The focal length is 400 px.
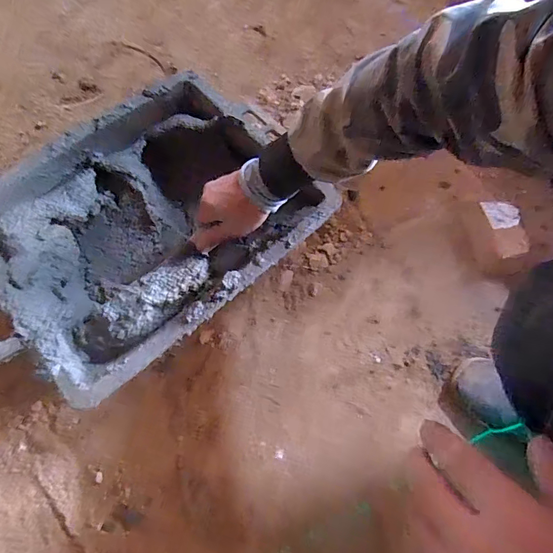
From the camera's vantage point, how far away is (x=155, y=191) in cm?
64.5

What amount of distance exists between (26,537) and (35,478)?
0.063 meters

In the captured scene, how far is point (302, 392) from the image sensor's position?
0.587m

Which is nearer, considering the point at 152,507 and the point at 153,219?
the point at 152,507

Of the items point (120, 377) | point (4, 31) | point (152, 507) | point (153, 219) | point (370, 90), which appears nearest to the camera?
point (370, 90)

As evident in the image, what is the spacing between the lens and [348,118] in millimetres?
374

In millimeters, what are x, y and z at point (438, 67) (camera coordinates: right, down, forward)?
(126, -163, 311)

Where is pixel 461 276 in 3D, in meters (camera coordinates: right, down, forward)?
(0.303, -0.002, 0.674)

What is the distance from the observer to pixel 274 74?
84.4cm

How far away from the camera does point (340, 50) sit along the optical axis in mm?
895

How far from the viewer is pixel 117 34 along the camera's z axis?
839 millimetres

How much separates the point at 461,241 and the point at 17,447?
0.737 m

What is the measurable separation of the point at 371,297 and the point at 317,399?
18.4cm

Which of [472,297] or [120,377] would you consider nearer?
[120,377]

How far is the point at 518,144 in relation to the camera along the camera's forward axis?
0.278 m

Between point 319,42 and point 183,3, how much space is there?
33.7 centimetres

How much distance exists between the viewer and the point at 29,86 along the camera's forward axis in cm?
78.0

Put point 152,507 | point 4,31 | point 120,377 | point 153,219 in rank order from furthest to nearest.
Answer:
point 4,31 → point 153,219 → point 152,507 → point 120,377

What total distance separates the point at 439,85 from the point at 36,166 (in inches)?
21.27

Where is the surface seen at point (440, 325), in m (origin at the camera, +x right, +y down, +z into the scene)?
(0.257, 0.075, 0.646)

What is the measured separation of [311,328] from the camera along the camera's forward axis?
0.622 metres

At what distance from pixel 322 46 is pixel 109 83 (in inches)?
18.57

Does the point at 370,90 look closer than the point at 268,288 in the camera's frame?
Yes
